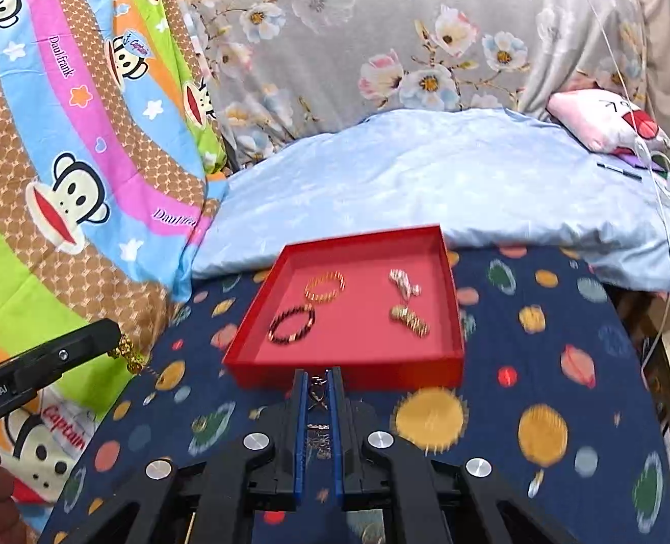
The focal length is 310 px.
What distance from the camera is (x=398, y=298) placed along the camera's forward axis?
0.397m

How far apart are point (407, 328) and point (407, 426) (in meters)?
0.123

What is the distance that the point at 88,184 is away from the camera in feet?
1.625

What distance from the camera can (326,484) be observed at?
22.1cm

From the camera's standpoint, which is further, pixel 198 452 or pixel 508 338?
pixel 508 338

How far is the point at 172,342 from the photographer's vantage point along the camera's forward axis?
44.4cm

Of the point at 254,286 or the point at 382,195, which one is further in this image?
the point at 382,195

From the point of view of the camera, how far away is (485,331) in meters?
0.314

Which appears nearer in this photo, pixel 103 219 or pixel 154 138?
pixel 103 219

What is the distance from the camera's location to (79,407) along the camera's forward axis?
305 mm

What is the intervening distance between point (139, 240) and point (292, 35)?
0.880 meters

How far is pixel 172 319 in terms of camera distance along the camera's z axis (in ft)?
1.656

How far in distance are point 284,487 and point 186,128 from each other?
980 millimetres

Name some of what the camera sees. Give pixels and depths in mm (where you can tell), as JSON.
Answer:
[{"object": "navy planet-print cloth", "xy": [546, 367], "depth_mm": 253}, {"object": "cartoon quilt", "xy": [37, 163]}, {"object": "pale blue pillow", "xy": [444, 184], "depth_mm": 586}, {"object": "gold chain", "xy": [128, 356]}, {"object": "thin silver chain", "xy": [316, 400]}]

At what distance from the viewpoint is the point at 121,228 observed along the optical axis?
558mm

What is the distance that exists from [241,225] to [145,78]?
0.614 meters

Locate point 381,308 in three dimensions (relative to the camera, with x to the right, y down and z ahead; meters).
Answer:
(0.058, 0.045, 0.389)

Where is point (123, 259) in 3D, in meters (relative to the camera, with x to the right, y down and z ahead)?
(-0.416, -0.034, 0.524)
